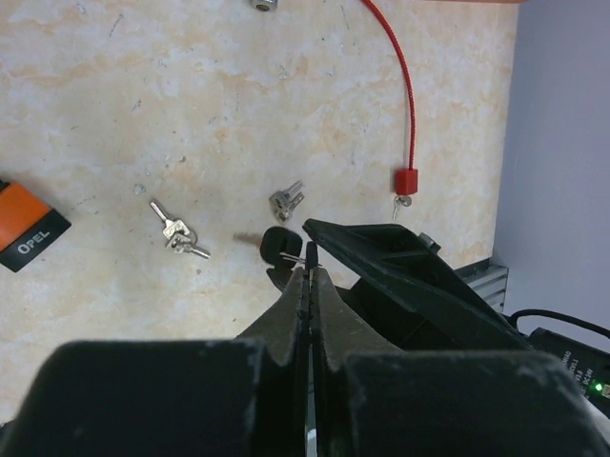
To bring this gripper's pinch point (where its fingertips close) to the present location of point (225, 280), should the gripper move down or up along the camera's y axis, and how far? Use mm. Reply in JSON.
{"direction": "down", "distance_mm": 30}

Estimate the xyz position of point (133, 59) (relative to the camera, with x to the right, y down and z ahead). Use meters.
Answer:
(-0.133, -0.128, 0.278)

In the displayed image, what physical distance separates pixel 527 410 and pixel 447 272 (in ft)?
0.603

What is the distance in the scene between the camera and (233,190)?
348mm

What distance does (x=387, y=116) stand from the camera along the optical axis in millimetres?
453

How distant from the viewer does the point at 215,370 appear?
1.28 inches

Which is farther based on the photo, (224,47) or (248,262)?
(248,262)

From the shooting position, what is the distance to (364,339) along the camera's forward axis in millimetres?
81

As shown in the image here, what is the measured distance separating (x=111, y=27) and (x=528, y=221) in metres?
0.686

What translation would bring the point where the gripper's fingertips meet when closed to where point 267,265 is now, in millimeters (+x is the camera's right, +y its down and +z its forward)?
(-45, 18, 237)

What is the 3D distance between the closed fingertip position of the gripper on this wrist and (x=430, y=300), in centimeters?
6.8

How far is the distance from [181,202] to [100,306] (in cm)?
10.5

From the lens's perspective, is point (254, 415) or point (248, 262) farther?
point (248, 262)

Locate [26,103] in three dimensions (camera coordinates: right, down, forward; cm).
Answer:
(-18.9, -8.4, 24.5)

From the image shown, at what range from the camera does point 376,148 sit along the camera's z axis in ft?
1.479

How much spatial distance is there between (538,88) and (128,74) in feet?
2.086

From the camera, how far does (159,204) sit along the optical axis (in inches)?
12.19

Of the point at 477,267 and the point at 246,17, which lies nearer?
the point at 246,17

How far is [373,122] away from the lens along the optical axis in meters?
0.440

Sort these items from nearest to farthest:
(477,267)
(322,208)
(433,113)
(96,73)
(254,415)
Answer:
(254,415) < (96,73) < (322,208) < (433,113) < (477,267)

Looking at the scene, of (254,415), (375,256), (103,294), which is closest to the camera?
(254,415)

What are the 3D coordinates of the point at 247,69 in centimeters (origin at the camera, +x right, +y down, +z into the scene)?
(-5.6, -14.4, 33.4)

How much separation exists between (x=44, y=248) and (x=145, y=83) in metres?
0.141

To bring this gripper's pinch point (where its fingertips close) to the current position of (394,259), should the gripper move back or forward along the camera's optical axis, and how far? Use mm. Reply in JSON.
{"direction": "forward", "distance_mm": 53}

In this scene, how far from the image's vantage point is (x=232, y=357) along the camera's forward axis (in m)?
0.033

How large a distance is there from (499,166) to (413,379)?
697 mm

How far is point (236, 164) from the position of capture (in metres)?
0.345
